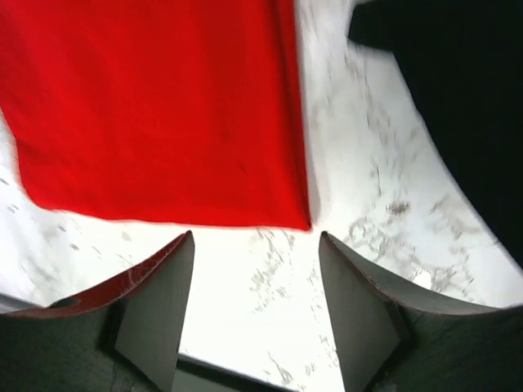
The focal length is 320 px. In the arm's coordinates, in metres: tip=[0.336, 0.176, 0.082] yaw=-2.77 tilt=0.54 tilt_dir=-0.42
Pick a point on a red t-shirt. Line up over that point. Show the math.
Red t-shirt: pixel (155, 105)
Spot straight below the gripper: (294, 187)
Error right in the image ≈ -0.099 m
Error up in the image ≈ 0.042 m
Image right, in the arm's axes = (cos(yaw), sin(yaw)) = (cos(-2.77), sin(-2.77)) = (-0.932, -0.363)
Image up, in the arm's axes = (-sin(yaw), cos(yaw)) = (0.363, -0.932)
Move = error right × image right + error up × image up = -0.099 × (-0.932, -0.363) + 0.042 × (0.363, -0.932) = (0.108, -0.003) m
New position = tip + move = (0.336, 0.176) + (0.108, -0.003) = (0.444, 0.173) m
Distance to move = √(0.108² + (-0.003)²) = 0.108 m
Lined up before moving (within 0.02 m)? 0.108 ≥ 0.02, so no
